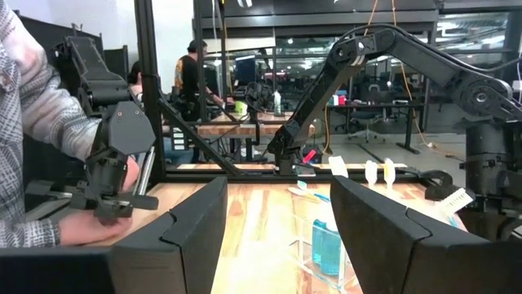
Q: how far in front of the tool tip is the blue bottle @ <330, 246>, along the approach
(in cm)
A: ~20.3 centimetres.
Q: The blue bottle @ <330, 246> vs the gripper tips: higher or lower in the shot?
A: Lower.
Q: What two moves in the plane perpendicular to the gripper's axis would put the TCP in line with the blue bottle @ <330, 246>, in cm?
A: 8.9 centimetres right and 20.6 centimetres down.
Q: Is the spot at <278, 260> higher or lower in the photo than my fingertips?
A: Lower.
